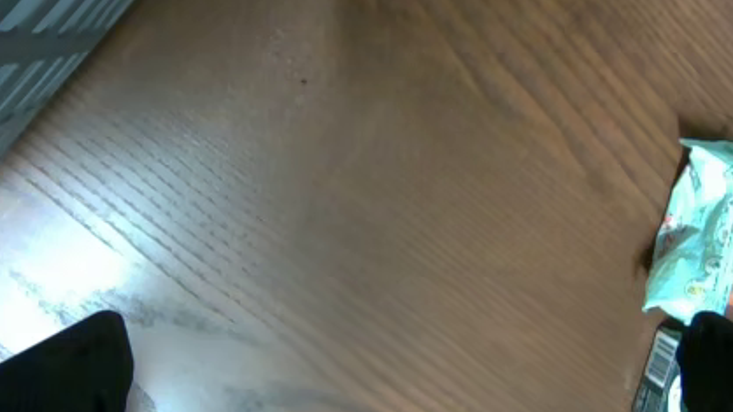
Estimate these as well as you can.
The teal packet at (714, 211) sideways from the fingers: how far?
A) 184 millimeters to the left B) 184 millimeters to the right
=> B
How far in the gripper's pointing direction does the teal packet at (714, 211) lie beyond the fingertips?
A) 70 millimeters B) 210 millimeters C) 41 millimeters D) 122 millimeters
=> B
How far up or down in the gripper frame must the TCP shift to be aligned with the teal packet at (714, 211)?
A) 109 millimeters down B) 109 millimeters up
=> A
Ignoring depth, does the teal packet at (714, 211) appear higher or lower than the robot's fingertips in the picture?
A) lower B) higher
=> B
